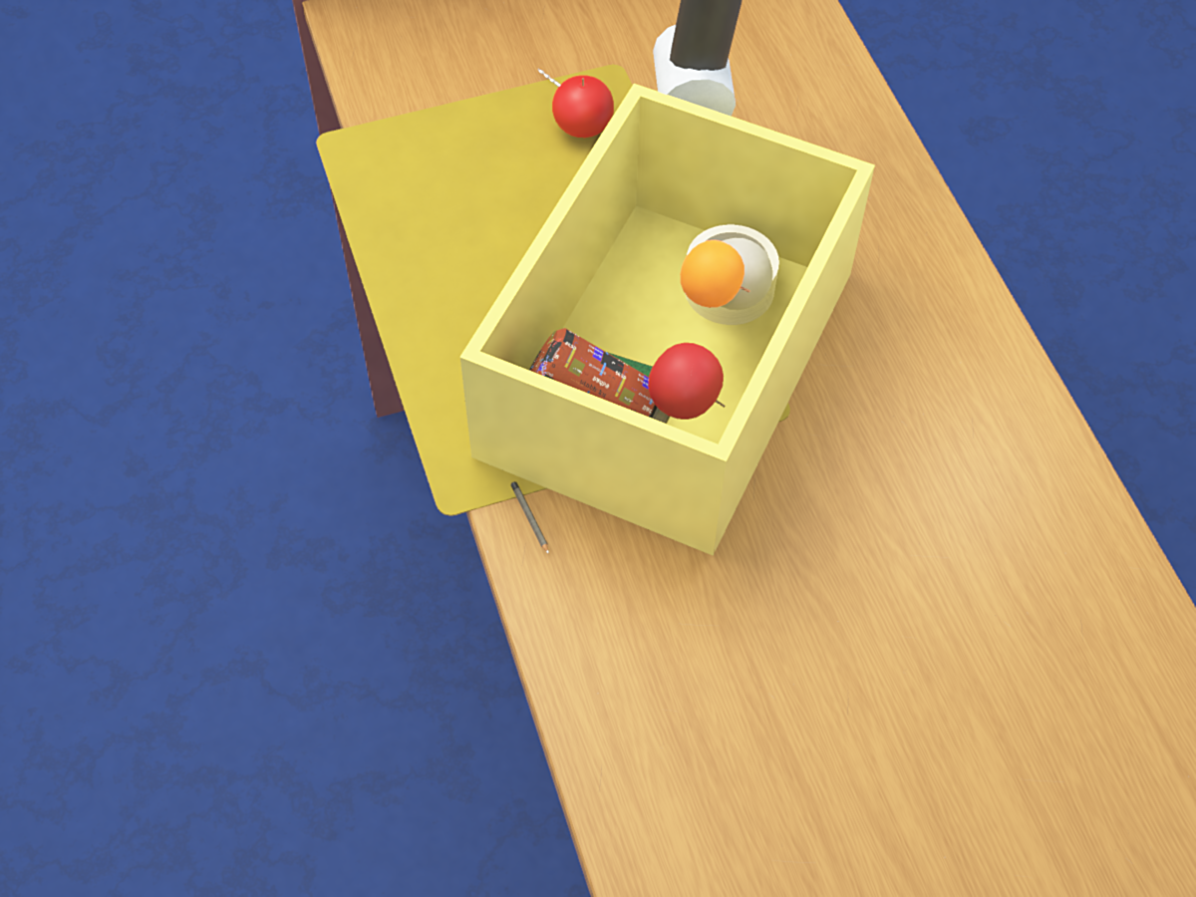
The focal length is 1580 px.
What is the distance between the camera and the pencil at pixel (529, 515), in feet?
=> 5.0 feet from the camera.
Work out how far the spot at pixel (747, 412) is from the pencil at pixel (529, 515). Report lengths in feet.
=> 0.8 feet
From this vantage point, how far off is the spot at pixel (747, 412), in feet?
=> The depth is 4.6 feet.
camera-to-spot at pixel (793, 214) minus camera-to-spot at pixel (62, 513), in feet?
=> Just about -3.1 feet.
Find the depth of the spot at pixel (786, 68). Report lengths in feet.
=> 6.1 feet or so.
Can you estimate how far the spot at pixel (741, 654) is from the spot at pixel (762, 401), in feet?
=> Looks like 0.8 feet.
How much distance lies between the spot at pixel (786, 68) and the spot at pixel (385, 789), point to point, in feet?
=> approx 3.9 feet
